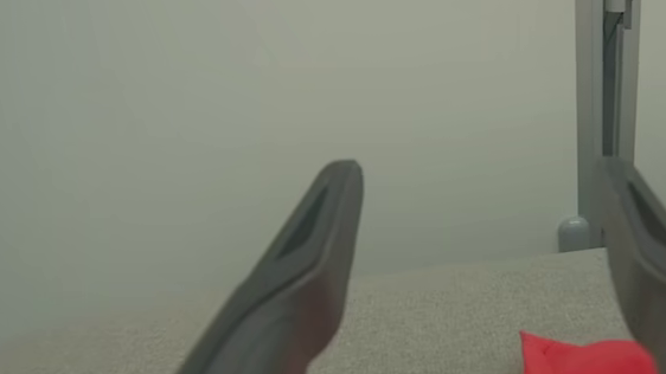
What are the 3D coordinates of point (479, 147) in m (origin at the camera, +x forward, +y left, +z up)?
(0.656, -0.167, 0.045)

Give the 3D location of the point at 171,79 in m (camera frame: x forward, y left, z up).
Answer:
(0.680, 0.167, 0.117)

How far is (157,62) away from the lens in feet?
2.211

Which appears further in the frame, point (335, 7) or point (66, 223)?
point (66, 223)

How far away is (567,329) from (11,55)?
637 mm

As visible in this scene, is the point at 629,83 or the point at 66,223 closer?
the point at 629,83

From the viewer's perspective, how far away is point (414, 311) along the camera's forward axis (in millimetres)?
384

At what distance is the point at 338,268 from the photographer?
90 millimetres

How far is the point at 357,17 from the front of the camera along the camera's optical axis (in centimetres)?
61.5

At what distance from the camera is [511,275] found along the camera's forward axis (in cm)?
39.9

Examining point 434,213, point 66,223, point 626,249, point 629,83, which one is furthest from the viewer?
point 66,223

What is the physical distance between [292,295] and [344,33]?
1.881 feet

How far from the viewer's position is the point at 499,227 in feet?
2.288

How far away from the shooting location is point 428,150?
2.189ft

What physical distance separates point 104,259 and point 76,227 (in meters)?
0.050

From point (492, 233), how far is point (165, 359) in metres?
0.423

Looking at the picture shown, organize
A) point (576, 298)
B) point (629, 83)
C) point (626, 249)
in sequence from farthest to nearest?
point (629, 83) > point (576, 298) > point (626, 249)

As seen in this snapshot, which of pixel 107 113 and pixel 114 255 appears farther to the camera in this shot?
pixel 114 255

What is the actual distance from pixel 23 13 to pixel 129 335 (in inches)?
16.03

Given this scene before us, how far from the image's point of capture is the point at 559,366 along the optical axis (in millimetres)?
259

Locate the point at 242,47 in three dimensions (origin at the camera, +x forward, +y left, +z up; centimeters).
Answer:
(65.2, 9.2, 14.9)

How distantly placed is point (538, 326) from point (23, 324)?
2.388ft

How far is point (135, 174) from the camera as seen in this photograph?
73.9 cm
